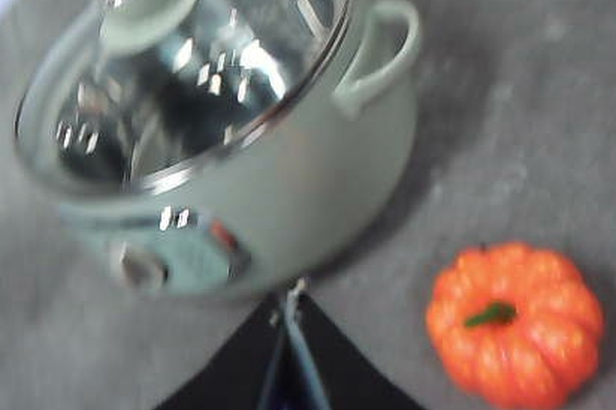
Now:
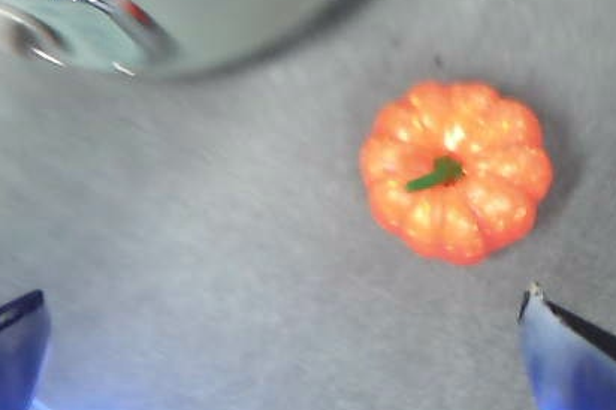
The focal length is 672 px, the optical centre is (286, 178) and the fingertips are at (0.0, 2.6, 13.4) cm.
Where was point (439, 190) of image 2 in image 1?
[498, 330]
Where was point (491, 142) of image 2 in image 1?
[533, 283]
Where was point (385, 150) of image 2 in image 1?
[444, 308]
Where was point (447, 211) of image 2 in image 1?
[511, 349]
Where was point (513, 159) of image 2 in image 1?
[557, 293]
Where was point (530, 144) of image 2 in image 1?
[569, 280]
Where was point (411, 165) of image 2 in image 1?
[468, 312]
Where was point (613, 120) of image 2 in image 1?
out of view
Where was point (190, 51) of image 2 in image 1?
[264, 264]
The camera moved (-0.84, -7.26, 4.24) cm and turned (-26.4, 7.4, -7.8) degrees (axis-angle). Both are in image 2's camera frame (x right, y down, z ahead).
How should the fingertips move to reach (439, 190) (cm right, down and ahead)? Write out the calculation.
Match in image 1: (498, 330)
Lens distortion: small
Without the rotation = (498, 330) rotated by (26.4, -7.4, 7.8) degrees = (403, 36)
Disparity in y = 36 - 190 = -154 px
Pixels from centre = 36 - 178 = -142 px
Depth = (focal length * move down - pixels from centre * move ahead) / disparity = (672 * (-7.26) - (-142) * 4.24) / (-154) = (-4878.72 - (-602.08)) / (-154) = -4276.64 / (-154) = 27.8 cm
Right of the camera = (x - centre x) * depth / focal length = (439 - 286) * 27.8 / 672 = 6.3 cm
Down from the camera = (y - centre y) * depth / focal length = (190 - 178) * 27.8 / 672 = 0.5 cm
From the fingertips = (right, down, depth) - fingertips = (6.3, 0.5, 27.8) - (0.0, 2.6, 13.4) = (6.3, -2.1, 14.4) cm
Between the fingers? no
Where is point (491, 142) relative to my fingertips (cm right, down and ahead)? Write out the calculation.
Match in image 1: (533, 283)
Lens distortion: small
Without the rotation = (533, 283) rotated by (26.4, -7.4, 7.8) degrees = (447, -4)
Disparity in y = -4 - 142 = -146 px
Pixels from centre = -4 - 178 = -182 px
Depth = (focal length * move down - pixels from centre * move ahead) / disparity = (672 * (-7.26) - (-182) * 4.24) / (-146) = (-4878.72 - (-771.68)) / (-146) = -4107.04 / (-146) = 28.1 cm
Right of the camera = (x - centre x) * depth / focal length = (491 - 286) * 28.1 / 672 = 8.6 cm
Down from the camera = (y - centre y) * depth / focal length = (142 - 178) * 28.1 / 672 = -1.5 cm
From the fingertips = (right, down, depth) - fingertips = (8.6, -1.5, 28.1) - (0.0, 2.6, 13.4) = (8.6, -4.1, 14.7) cm
Between the fingers? no
